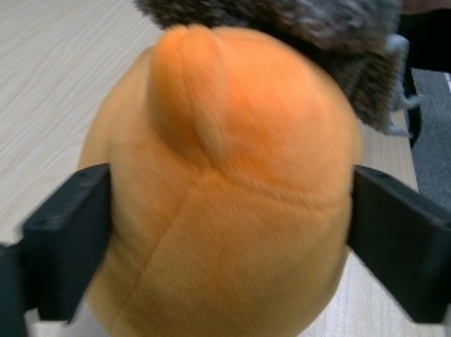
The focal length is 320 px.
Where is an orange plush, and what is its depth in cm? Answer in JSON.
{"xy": [225, 137], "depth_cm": 7.1}
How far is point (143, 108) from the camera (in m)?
0.08
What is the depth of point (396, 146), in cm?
24.5
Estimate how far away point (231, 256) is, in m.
0.08
